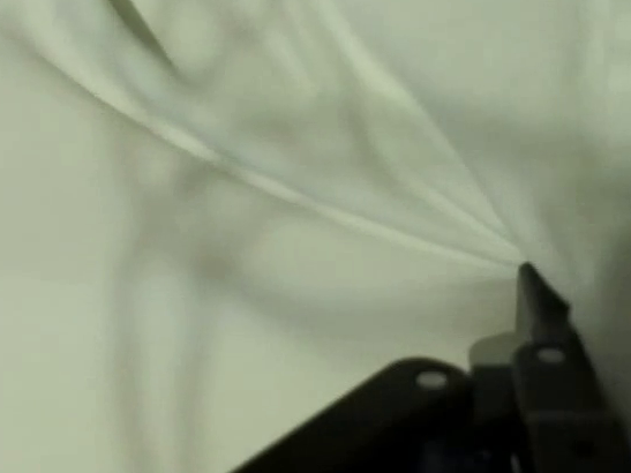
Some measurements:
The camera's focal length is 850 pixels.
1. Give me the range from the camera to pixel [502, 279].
176 mm
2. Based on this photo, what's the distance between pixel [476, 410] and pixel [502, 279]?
60 mm
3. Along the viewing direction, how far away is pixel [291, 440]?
110 mm
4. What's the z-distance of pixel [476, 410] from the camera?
121 mm
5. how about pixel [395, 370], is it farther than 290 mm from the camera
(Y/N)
N
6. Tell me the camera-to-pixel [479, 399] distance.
123 mm
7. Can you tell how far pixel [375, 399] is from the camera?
117 mm
